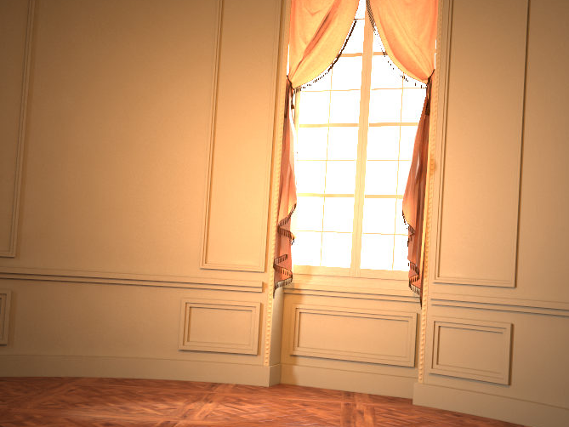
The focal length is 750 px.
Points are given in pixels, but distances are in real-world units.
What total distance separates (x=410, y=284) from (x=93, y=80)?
320cm

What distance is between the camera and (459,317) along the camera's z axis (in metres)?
5.73

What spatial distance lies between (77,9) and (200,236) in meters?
2.19

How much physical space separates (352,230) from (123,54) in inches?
98.3

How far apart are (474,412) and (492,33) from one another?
2887 millimetres

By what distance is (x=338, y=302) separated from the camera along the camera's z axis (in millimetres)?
6504

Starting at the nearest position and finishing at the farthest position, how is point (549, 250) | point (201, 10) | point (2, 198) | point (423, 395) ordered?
point (549, 250) → point (423, 395) → point (2, 198) → point (201, 10)

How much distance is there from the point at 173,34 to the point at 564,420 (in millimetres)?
4463

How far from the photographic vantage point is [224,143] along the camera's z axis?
6.64 meters

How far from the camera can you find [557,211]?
5230mm

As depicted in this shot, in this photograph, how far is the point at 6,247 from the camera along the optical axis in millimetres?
6243

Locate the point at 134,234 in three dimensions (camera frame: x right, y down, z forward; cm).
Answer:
(-129, 18, 655)

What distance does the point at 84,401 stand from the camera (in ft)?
17.3

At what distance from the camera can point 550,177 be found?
17.4 ft

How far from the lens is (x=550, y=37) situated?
5.42 m

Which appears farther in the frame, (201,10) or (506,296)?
(201,10)

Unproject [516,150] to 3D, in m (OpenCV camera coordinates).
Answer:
(1.71, -0.46, 5.52)

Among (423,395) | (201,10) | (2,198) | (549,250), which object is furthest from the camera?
(201,10)

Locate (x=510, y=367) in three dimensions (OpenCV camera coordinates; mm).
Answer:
(1645, 1116, 5391)

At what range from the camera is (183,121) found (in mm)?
6660

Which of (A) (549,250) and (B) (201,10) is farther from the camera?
(B) (201,10)

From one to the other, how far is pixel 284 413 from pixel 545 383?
6.02 ft

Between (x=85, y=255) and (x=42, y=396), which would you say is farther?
(x=85, y=255)
